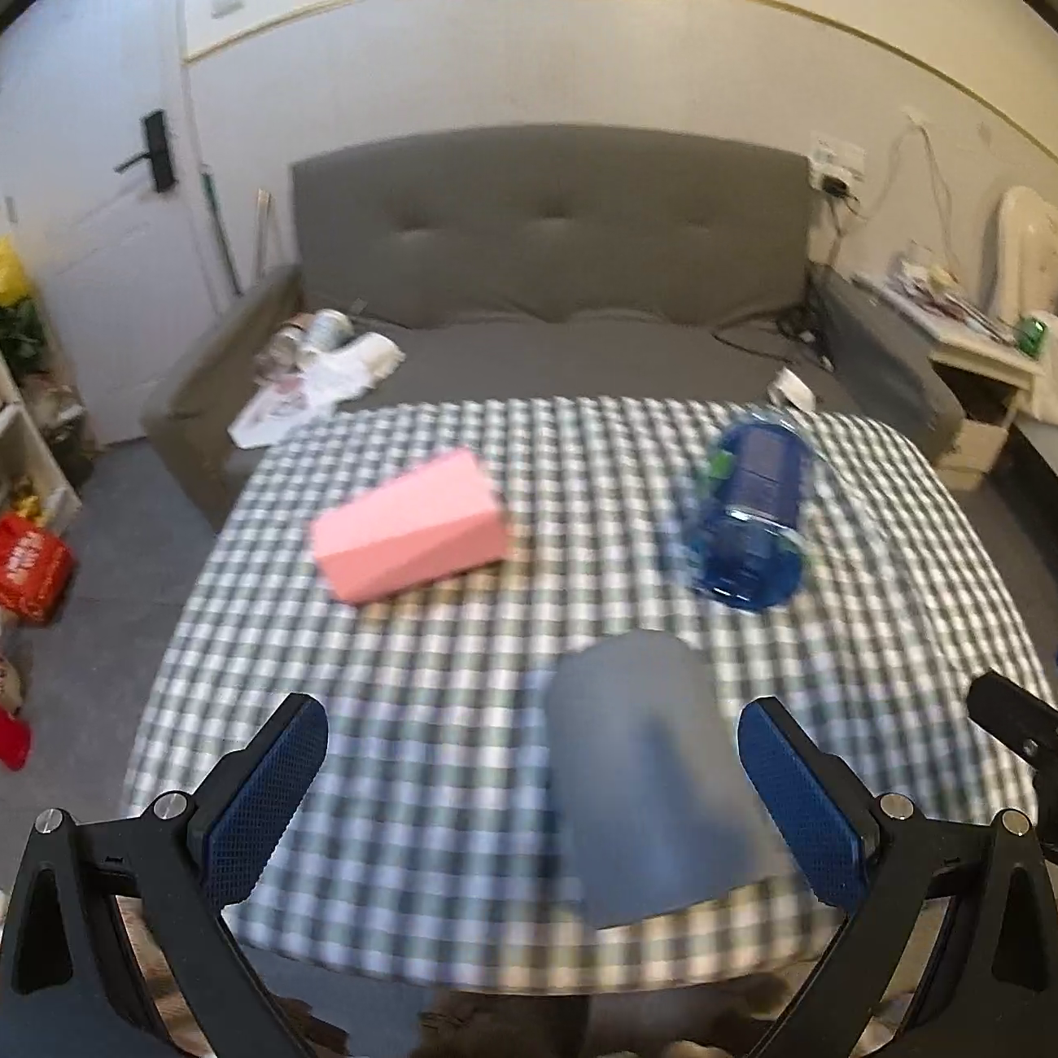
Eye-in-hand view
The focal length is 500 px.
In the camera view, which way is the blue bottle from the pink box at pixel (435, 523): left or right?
right

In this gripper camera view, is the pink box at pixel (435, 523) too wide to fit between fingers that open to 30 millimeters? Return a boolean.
true

